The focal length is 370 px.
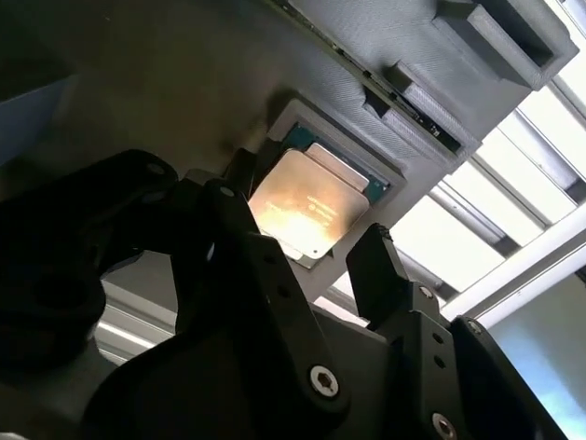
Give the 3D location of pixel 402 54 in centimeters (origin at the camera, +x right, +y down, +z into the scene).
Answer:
(3.9, -5.9, 13.0)

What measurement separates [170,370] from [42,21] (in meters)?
0.128

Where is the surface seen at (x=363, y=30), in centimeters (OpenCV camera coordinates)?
(2.4, -6.5, 12.6)

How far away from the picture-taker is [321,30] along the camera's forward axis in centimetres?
12.6

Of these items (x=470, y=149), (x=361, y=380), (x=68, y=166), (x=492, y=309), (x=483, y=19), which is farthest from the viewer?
(x=492, y=309)

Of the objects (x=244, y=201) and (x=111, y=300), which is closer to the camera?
(x=244, y=201)

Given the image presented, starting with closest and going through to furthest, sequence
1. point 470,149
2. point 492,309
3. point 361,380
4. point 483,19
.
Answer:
point 361,380 < point 483,19 < point 470,149 < point 492,309

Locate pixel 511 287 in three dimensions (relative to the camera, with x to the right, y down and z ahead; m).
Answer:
(0.121, 0.037, 0.203)

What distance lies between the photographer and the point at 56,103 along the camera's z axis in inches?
5.35

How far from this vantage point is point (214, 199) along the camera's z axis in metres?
0.107

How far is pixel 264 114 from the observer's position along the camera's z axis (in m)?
0.141

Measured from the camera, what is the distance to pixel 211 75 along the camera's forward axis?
0.437 ft

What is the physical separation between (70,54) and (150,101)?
3.0 centimetres

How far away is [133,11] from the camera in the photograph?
0.122m

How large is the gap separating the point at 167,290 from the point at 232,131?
95 millimetres

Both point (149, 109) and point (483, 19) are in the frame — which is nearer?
point (483, 19)

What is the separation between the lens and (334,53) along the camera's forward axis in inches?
5.11

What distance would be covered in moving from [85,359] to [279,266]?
1.68 inches

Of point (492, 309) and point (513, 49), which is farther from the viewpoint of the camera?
point (492, 309)

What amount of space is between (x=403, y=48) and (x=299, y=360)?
0.372 ft

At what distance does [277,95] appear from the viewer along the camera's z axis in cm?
13.7

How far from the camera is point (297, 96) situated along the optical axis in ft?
0.451
